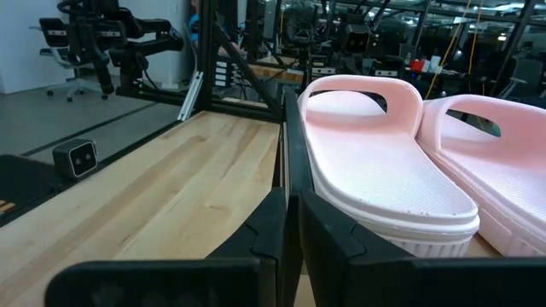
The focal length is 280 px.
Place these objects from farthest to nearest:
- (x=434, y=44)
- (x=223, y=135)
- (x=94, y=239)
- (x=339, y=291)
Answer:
(x=434, y=44), (x=223, y=135), (x=94, y=239), (x=339, y=291)

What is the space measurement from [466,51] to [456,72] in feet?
1.256

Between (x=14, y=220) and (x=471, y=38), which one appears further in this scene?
(x=471, y=38)

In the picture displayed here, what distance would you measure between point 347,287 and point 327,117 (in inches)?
6.96

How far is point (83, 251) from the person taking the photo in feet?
0.957

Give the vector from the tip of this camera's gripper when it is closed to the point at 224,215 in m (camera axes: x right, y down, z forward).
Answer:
(-0.073, 0.067, 0.266)

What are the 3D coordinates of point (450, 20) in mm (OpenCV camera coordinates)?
(2563, -1878, 3950)

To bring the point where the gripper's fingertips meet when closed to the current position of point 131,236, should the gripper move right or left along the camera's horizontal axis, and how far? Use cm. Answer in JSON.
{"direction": "left", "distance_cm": 17.0}

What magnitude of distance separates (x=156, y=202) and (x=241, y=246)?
0.354 m

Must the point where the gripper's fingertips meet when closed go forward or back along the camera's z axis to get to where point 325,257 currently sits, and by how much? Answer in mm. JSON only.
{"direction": "back", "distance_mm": 33}

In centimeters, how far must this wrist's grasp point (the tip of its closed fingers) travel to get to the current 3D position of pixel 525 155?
20.7

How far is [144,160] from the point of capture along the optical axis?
1.582ft

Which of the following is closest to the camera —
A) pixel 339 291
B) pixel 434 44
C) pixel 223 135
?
pixel 339 291

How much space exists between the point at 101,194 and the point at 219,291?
1.363 ft

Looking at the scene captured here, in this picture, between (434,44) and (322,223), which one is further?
(434,44)

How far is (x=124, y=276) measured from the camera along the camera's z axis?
3.6cm

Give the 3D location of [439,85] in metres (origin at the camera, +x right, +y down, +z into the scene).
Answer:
(2.446, -0.957, 4.030)

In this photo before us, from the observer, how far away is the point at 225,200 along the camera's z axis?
15.94 inches

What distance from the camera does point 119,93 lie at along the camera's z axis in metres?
0.818

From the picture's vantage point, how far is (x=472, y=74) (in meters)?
4.100

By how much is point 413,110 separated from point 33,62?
3.533m

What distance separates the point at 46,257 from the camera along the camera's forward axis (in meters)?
0.279

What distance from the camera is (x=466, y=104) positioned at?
216 millimetres

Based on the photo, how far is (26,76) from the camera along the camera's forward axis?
264.7cm

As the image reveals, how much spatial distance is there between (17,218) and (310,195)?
38.6 cm

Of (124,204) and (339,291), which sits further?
(124,204)

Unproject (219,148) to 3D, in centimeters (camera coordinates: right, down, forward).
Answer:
(-10.4, -0.6, 56.4)
